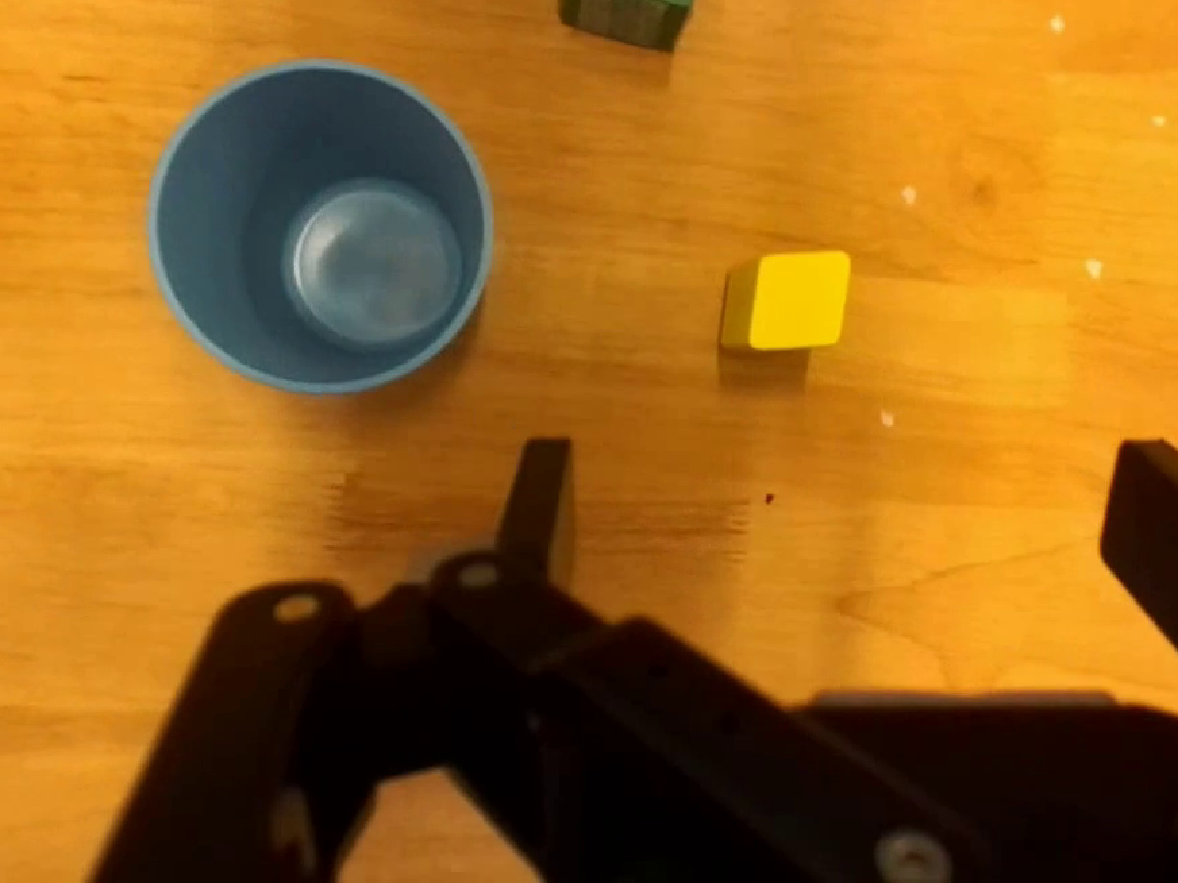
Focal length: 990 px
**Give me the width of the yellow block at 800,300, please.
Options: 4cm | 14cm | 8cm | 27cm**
4cm

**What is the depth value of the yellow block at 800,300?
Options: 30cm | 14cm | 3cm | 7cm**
30cm

